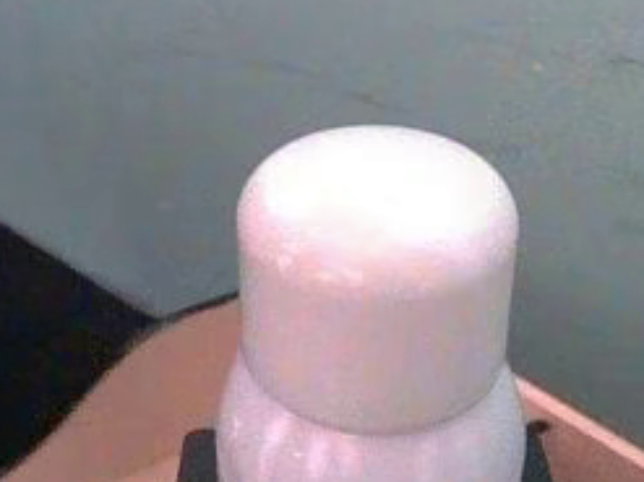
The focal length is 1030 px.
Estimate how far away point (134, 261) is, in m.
0.636
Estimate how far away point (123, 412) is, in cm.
34.7
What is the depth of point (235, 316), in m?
0.365
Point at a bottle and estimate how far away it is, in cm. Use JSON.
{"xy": [368, 428], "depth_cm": 11.4}
